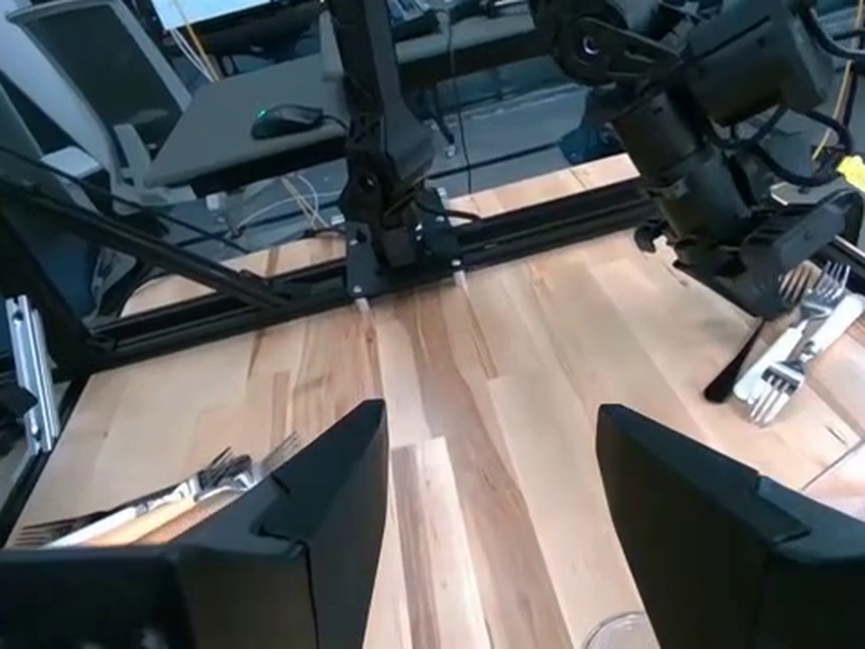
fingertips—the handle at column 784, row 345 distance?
around 0.419 m

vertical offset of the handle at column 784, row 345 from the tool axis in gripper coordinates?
down: 0.118 m

